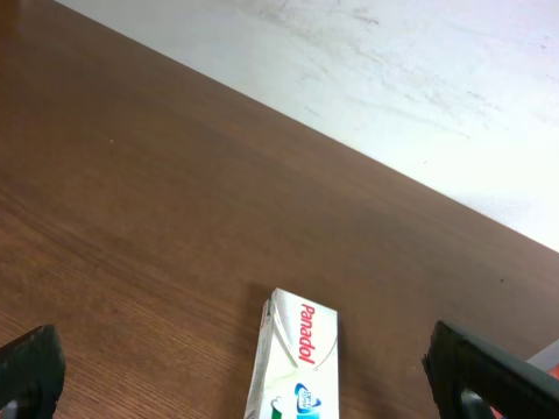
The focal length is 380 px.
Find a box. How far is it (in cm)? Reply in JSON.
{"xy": [292, 391], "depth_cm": 22.3}
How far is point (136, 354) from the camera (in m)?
0.235
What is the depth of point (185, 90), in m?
0.545
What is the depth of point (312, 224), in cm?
40.8
